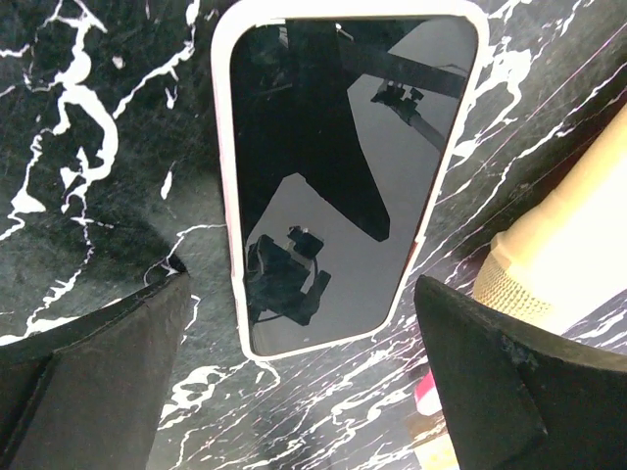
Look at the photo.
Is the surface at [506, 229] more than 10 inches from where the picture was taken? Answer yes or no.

no

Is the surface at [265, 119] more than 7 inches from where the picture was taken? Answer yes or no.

no

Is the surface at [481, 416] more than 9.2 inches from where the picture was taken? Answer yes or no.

no

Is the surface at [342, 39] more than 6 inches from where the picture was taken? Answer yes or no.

no

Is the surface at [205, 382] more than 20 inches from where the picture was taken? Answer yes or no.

no

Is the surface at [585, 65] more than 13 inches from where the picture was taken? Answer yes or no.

no

